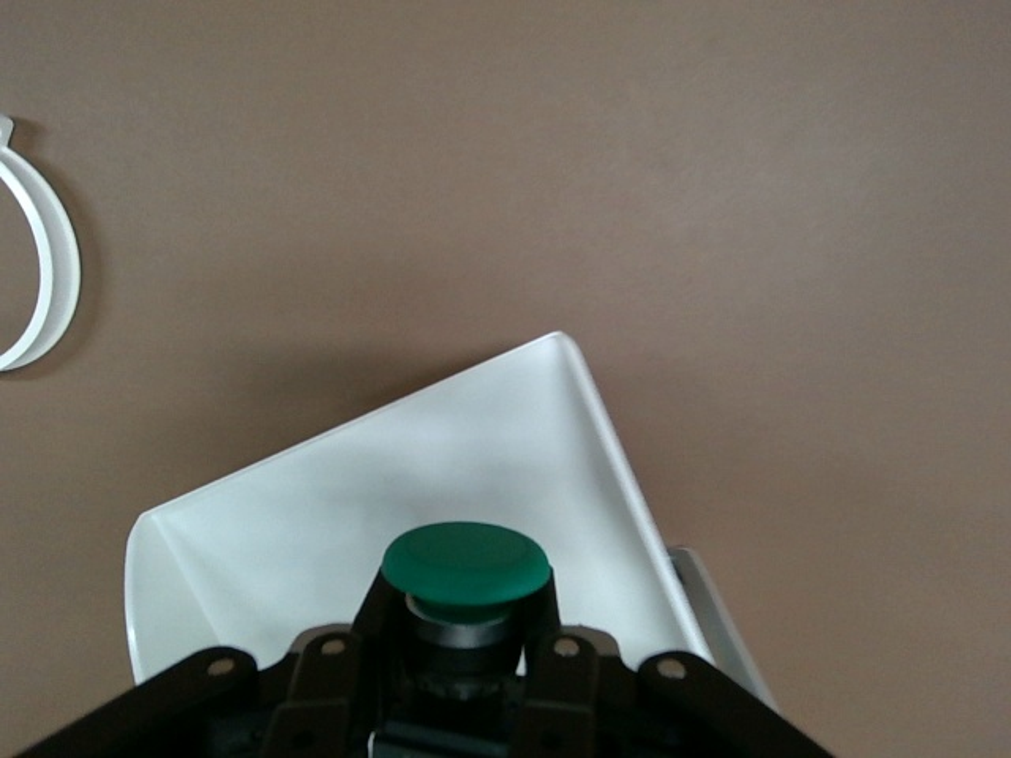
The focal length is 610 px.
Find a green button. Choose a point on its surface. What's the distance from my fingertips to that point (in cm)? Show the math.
Where the fingertips would meet: pixel (469, 604), depth ≈ 16.4 cm
Green button: pixel (454, 564), depth ≈ 14.2 cm
Forward = object depth - fingertip depth = 14.2 - 16.4 = -2.2 cm
Right of the fingertips ≈ -0.2 cm
Down from the fingertips ≈ -1.7 cm
Total distance = √(forward² + right² + down²) = √((-2.2)² + (-0.2)² + (-1.7)²) = 2.8 cm
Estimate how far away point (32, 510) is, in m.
0.44
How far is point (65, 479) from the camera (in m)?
0.43
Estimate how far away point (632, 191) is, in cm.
36.3
